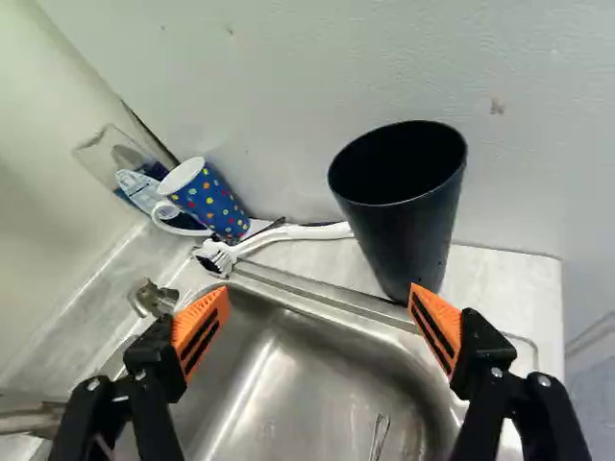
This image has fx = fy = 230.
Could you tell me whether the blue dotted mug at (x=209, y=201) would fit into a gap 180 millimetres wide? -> Yes.
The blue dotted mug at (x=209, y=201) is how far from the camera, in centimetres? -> 37 centimetres.
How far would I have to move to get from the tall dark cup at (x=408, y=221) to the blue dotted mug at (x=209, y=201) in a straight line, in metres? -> 0.33 metres.
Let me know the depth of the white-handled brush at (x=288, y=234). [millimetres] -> 373 millimetres.
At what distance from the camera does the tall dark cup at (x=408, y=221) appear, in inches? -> 6 inches.
